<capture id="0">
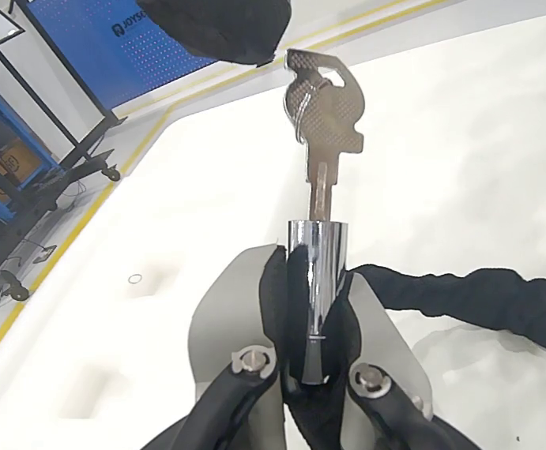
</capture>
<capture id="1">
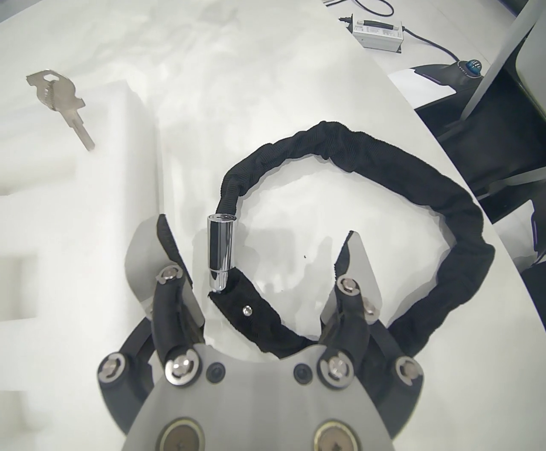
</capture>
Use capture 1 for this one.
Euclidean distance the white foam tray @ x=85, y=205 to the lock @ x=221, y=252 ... 10 centimetres
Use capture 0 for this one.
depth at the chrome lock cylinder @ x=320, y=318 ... 11 centimetres
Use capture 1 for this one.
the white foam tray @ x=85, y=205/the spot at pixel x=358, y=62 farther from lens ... The spot at pixel x=358, y=62
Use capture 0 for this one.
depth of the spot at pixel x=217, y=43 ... 17 centimetres
